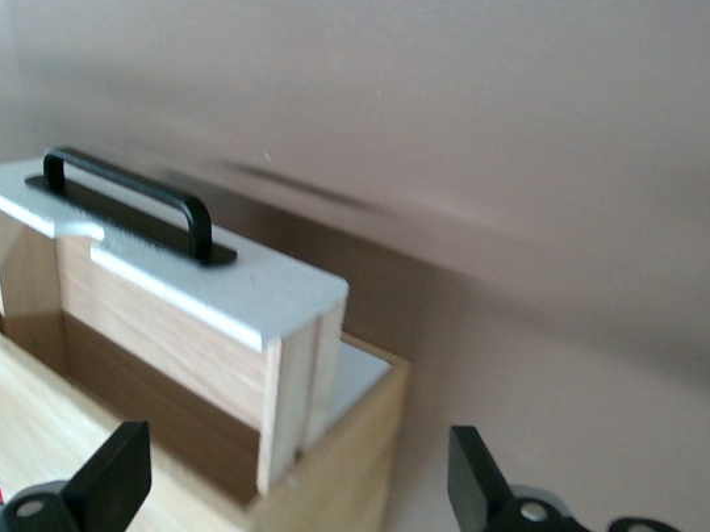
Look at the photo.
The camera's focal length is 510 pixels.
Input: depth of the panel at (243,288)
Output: Approximately 28.0 centimeters.
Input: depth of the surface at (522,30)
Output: Approximately 30.0 centimeters.
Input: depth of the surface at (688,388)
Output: Approximately 32.3 centimeters.
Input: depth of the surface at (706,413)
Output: Approximately 32.3 centimeters.
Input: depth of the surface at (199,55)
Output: Approximately 44.2 centimeters.
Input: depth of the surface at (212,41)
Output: Approximately 42.9 centimeters.
